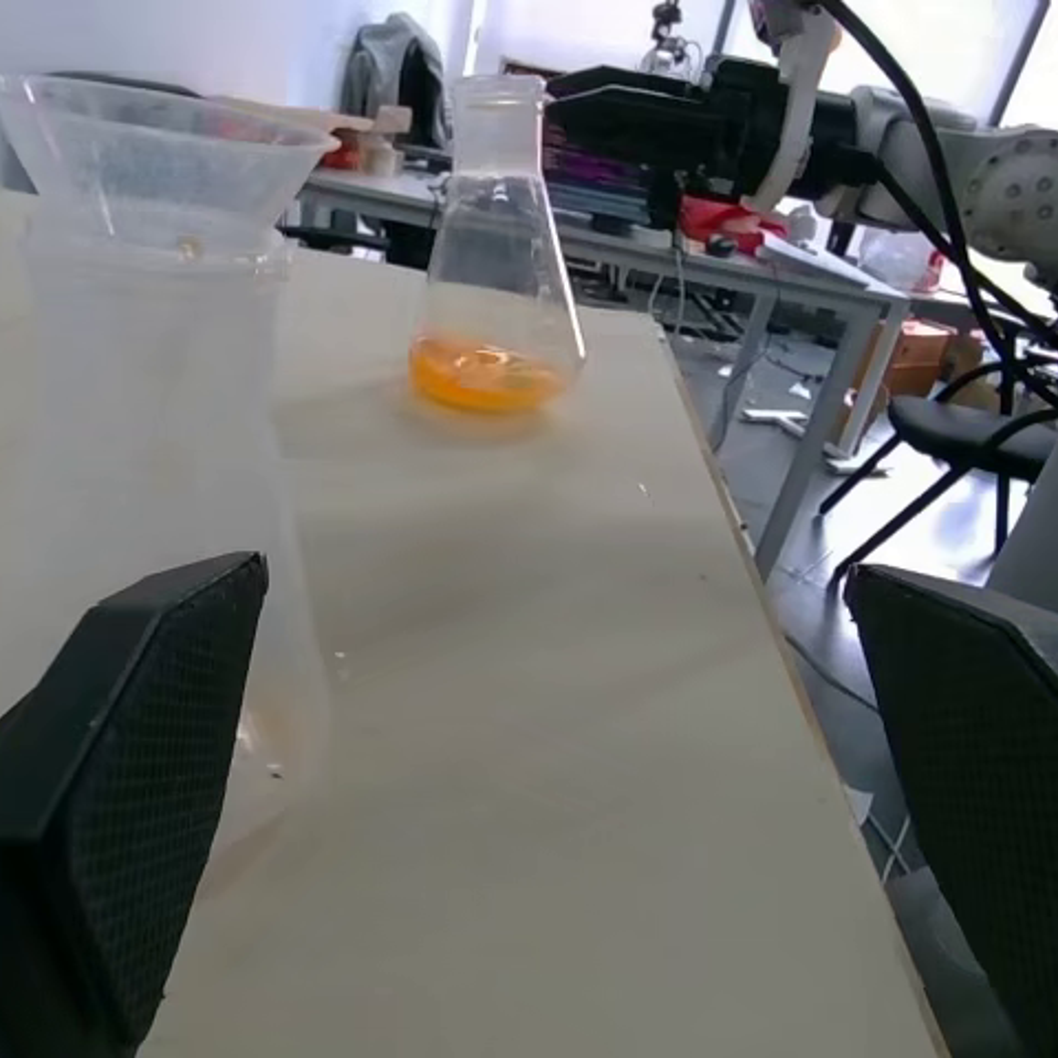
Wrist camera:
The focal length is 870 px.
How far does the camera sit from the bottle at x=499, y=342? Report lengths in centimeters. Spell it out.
Forty-five centimetres
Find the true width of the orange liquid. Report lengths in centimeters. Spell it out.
Four centimetres
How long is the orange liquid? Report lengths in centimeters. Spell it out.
Eight centimetres
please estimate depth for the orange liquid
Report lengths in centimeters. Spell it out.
Forty-six centimetres
